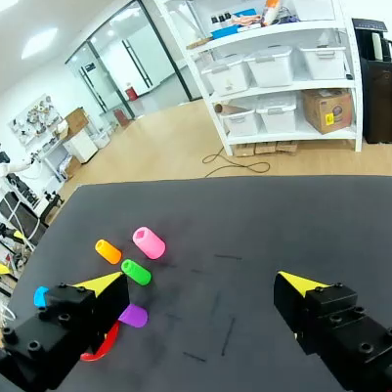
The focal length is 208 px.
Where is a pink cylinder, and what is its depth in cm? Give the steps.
Position in the image: (149, 241)
Endpoints: (135, 230), (163, 255)
Size in the image = sqrt((163 - 135)^2 + (255 - 230)^2) = 38 px
Actual size ≈ 6.8 cm
Depth = focal length * actual size / size in the image = 208 * 6.8 / 38 = 37.2 cm
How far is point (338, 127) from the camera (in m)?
1.190
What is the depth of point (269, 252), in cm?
29.2
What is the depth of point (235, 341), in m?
0.222
